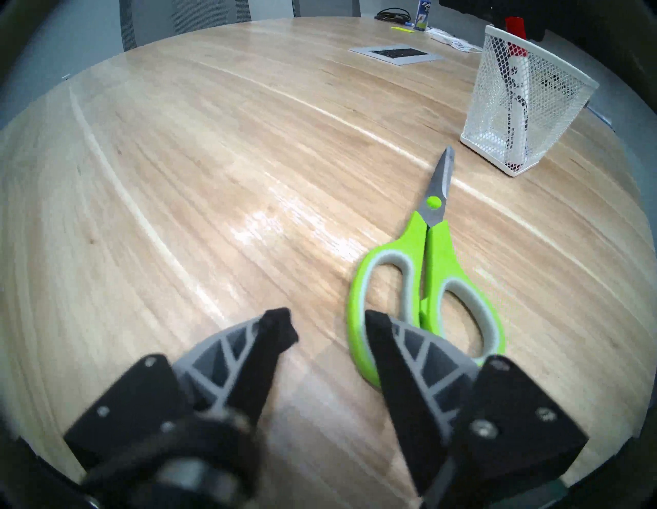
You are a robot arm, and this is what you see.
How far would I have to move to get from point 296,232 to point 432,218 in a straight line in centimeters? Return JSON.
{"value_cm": 8.5}
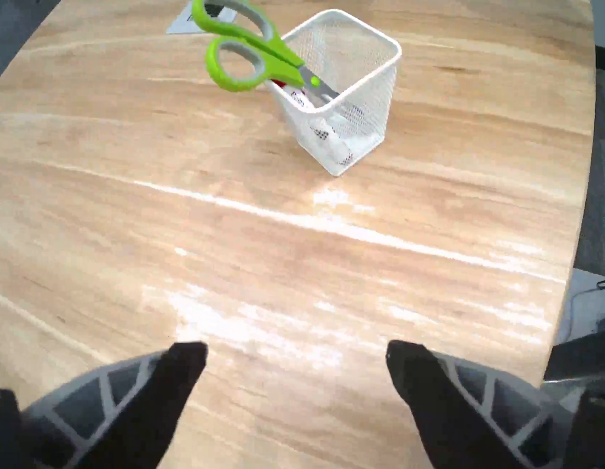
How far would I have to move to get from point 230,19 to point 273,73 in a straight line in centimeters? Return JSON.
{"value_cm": 33.4}
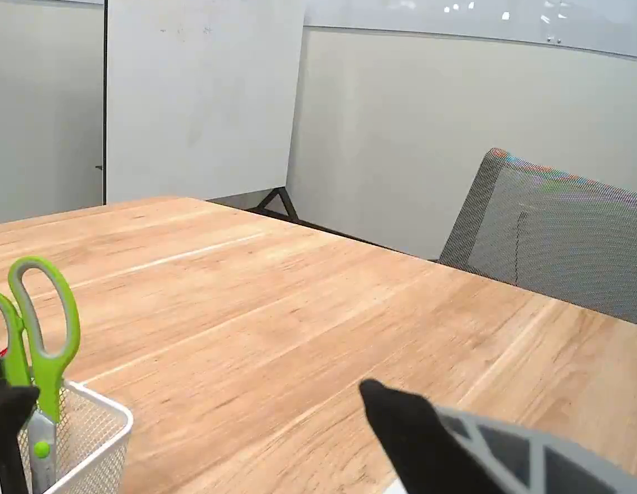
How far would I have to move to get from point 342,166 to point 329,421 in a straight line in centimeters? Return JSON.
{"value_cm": 264.4}
